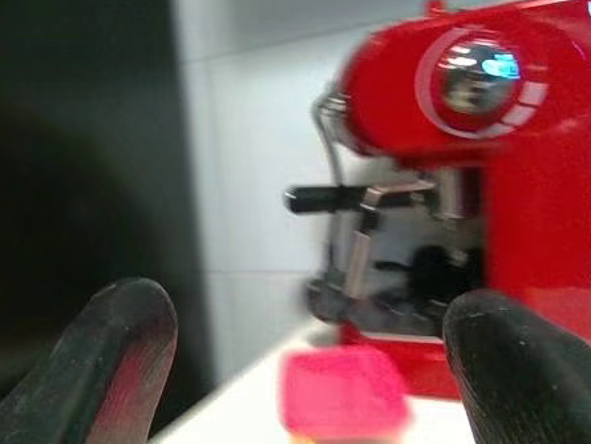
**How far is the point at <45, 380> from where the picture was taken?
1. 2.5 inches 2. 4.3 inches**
1. 2.5 inches

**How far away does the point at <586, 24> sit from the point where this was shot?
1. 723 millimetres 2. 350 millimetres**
2. 350 millimetres

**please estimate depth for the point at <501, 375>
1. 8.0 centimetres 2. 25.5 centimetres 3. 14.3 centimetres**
1. 8.0 centimetres

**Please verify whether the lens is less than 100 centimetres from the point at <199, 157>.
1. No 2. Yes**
2. Yes

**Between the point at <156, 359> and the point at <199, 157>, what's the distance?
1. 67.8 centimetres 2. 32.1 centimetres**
1. 67.8 centimetres

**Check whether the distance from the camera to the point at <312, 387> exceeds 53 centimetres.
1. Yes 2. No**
2. No

